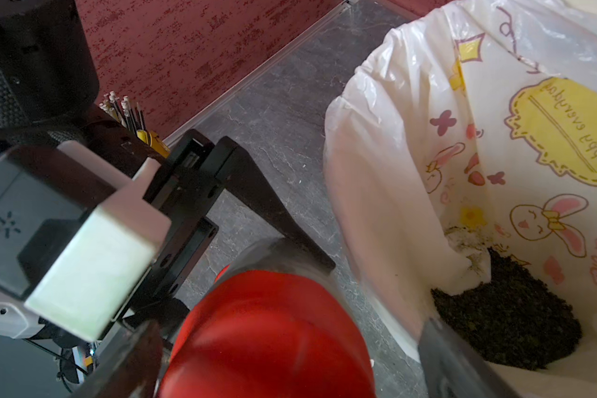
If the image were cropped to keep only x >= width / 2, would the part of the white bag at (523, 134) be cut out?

no

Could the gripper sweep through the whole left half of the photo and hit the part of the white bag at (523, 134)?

no

